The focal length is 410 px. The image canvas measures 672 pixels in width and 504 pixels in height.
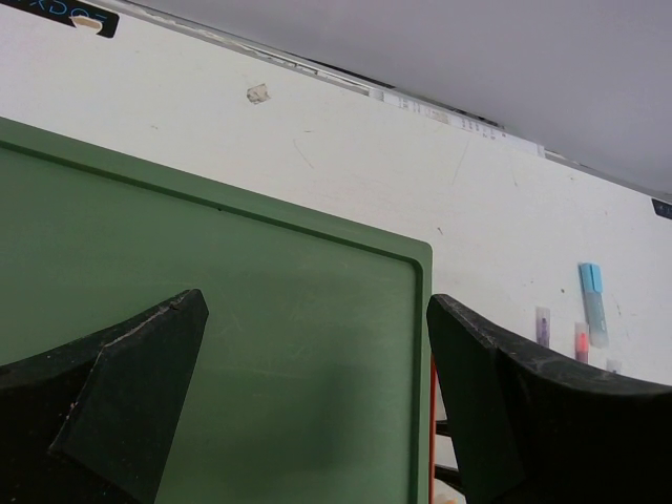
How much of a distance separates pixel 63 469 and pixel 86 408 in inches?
0.43

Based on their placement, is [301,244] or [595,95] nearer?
[301,244]

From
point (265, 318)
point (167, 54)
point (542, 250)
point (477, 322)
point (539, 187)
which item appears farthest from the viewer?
point (539, 187)

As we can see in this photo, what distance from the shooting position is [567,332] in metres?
0.534

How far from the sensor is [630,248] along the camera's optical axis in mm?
650

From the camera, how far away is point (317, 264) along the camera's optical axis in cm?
17.7

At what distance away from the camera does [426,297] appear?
186mm

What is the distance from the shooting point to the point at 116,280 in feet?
0.470

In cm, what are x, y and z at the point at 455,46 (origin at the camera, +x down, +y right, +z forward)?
(-26.2, 15.9, 51.1)

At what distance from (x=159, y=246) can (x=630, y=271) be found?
0.714 metres

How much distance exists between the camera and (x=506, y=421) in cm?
8.3

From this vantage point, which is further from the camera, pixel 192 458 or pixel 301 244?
pixel 301 244

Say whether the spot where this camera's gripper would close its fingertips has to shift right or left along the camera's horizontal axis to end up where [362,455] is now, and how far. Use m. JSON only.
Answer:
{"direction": "right", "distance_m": 0.019}

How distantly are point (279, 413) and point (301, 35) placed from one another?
0.481 m

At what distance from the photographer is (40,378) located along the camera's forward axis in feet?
0.238

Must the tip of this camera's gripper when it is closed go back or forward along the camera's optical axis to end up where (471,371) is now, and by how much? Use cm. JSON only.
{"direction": "back", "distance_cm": 4.6}

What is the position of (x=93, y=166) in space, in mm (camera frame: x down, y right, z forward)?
(-32, -85, 148)

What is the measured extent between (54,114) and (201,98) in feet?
0.448

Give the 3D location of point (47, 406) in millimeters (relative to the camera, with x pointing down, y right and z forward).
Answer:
(26, -49, 71)

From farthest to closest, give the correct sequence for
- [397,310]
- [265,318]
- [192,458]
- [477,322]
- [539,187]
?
[539,187] > [397,310] > [265,318] > [192,458] > [477,322]

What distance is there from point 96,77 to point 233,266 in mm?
349

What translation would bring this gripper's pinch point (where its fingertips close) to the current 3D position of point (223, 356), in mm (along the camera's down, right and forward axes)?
(20, -33, 1)

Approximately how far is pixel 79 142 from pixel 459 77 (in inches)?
20.89

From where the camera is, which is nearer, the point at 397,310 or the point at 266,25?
the point at 397,310

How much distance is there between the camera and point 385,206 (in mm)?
483

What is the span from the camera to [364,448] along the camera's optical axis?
15.9cm

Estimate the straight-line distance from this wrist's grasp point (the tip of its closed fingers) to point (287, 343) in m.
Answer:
0.023
